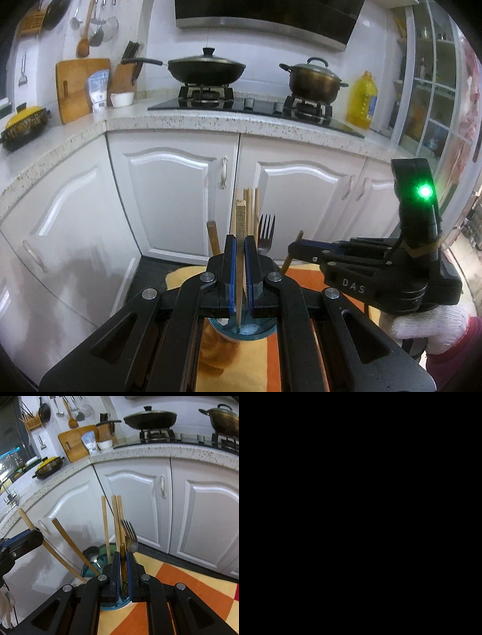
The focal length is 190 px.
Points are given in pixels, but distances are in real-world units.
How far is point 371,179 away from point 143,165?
0.825 meters

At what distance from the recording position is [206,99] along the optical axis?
0.656 metres

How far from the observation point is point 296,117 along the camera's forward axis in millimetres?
525

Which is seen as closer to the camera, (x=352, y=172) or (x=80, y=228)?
(x=80, y=228)

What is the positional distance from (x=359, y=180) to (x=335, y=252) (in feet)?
1.853

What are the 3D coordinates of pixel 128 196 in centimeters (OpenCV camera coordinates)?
(-43.2, -0.2, 63.7)

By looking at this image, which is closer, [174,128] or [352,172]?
[174,128]

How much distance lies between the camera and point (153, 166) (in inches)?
21.96

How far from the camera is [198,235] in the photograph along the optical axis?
74.7cm

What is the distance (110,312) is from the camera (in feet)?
1.657

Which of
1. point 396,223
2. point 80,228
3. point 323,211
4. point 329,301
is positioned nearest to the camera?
point 329,301

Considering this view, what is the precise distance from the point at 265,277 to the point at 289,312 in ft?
0.086

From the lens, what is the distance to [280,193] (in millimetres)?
617

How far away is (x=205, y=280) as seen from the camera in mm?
78

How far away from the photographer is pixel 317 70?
546mm

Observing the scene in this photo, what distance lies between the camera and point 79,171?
38.3cm

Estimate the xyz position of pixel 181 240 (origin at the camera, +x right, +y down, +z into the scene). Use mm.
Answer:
(-247, 189, 770)

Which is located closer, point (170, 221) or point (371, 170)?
point (371, 170)

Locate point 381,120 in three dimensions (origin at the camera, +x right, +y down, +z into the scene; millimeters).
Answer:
(972, -522, 903)

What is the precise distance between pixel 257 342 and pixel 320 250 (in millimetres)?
231

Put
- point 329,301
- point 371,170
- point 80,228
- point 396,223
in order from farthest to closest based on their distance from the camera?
point 396,223 → point 371,170 → point 80,228 → point 329,301

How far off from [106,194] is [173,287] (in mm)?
441

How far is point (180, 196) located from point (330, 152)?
52.1cm
